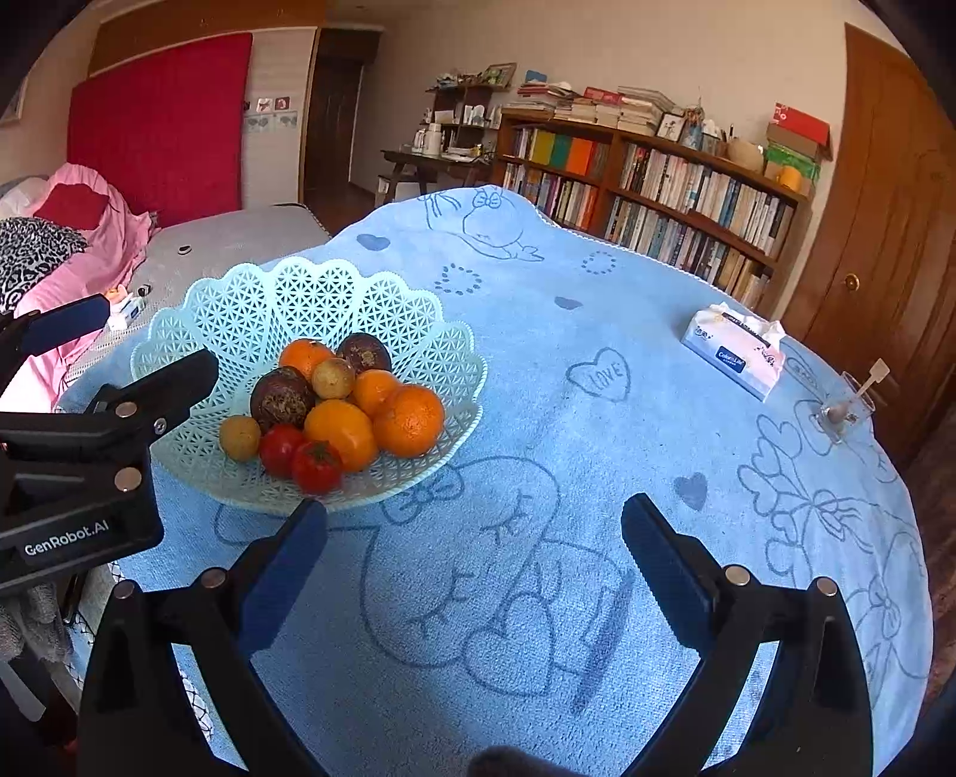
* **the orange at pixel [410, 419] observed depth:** 7 in.
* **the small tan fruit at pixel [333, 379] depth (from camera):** 8 in.
